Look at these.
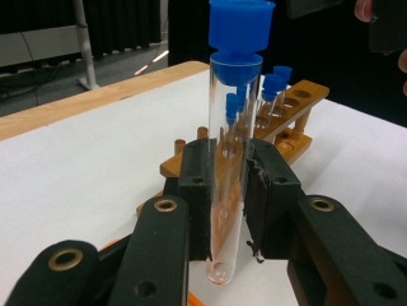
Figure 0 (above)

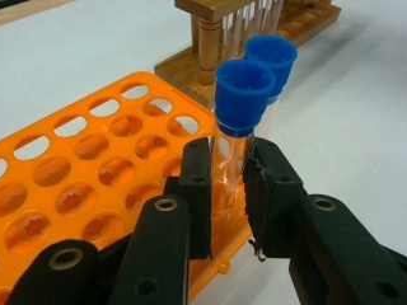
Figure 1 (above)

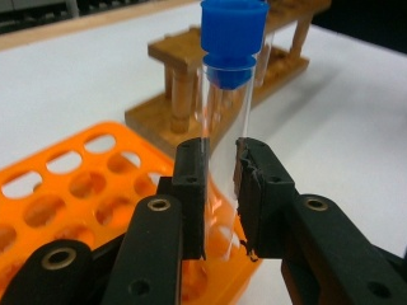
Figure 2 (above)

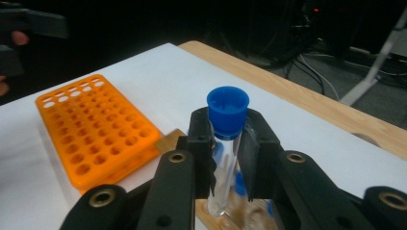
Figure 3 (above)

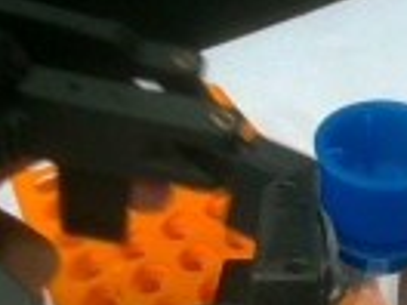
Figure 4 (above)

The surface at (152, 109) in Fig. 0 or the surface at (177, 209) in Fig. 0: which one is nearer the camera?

The surface at (177, 209) in Fig. 0

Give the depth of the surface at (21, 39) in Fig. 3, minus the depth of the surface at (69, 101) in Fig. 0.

-23.1 centimetres

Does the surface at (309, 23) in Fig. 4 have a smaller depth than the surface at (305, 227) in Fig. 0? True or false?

False

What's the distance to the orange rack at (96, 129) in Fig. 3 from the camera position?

Around 31.1 centimetres

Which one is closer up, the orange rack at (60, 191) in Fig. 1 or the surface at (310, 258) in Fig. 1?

The surface at (310, 258) in Fig. 1

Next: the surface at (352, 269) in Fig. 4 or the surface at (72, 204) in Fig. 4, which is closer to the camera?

The surface at (352, 269) in Fig. 4

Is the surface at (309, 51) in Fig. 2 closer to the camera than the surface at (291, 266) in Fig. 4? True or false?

False

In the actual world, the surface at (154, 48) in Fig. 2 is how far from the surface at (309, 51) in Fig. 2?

Around 31.2 centimetres

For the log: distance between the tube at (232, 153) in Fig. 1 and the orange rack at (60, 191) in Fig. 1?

Around 8.9 centimetres

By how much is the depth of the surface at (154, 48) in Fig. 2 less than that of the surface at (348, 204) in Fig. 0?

12.3 centimetres

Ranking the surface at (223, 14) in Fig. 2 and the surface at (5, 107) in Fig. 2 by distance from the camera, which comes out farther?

The surface at (5, 107) in Fig. 2

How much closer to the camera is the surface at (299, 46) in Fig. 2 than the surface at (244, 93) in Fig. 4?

13.7 centimetres

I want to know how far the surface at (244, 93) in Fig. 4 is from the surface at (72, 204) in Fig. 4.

Around 30.4 centimetres

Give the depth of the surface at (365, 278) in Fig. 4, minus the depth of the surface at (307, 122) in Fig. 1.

-15.6 centimetres

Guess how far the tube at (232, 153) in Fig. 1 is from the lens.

Around 8.5 centimetres

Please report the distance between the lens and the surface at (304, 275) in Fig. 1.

Around 6.8 centimetres

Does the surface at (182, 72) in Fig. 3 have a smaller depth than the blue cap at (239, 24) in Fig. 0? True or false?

False

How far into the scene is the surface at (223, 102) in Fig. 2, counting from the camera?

Around 6.9 centimetres

